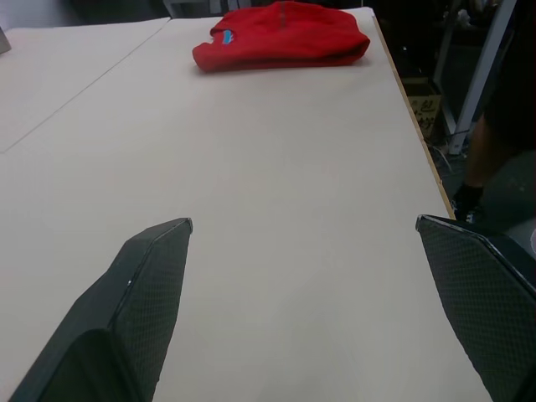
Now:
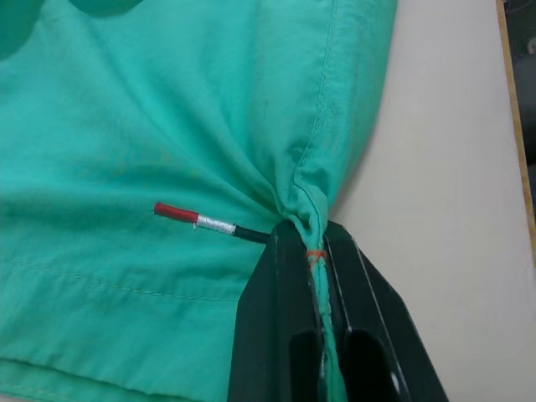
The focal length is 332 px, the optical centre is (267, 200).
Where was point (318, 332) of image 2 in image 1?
on the gripper
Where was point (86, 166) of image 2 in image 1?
out of view
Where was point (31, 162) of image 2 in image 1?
out of view
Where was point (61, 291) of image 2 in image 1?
out of view
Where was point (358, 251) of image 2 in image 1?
on the gripper
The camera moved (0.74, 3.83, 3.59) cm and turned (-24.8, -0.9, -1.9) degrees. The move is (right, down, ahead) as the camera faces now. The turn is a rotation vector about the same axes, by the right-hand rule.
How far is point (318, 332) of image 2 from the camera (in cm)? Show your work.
In image 1: it moves with the camera, so can't triangulate
Estimated depth ≈ 5.9 cm
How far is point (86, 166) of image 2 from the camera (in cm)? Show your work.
In image 1: out of view, so can't triangulate
Estimated depth ≈ 10.2 cm
